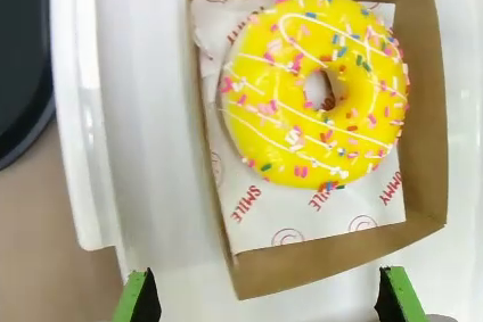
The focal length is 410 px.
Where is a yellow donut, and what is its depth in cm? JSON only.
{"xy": [297, 145], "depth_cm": 17.3}
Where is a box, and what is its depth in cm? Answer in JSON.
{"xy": [264, 271], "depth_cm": 19.5}
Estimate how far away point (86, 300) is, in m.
0.18
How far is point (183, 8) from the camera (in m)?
0.18
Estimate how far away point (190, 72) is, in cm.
16.8
